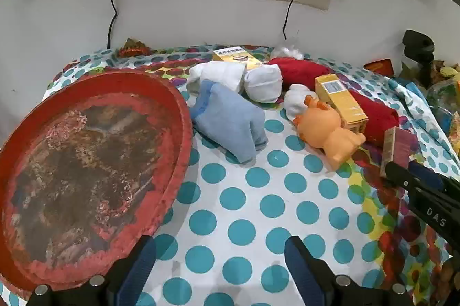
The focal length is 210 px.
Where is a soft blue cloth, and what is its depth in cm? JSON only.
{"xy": [222, 115], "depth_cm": 21.1}
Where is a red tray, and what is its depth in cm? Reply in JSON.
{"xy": [88, 174], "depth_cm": 21.6}
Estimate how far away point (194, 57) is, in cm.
34.7
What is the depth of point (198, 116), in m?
0.232
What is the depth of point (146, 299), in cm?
15.1
